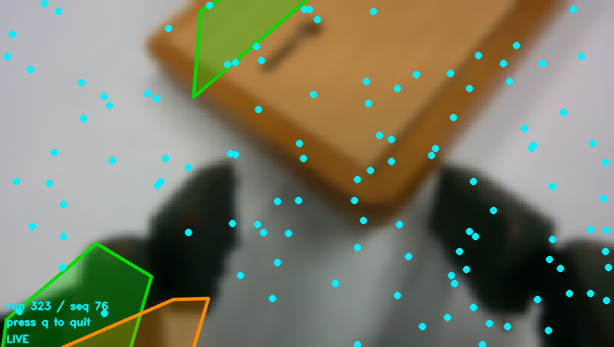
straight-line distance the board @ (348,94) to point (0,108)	17.2 centimeters
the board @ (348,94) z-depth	10.1 centimeters
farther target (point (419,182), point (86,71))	point (86,71)
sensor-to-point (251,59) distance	11.5 centimeters
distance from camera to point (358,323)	9.5 centimeters
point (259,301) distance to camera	10.1 centimeters
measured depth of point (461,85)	9.5 centimeters
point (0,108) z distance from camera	15.4 centimeters
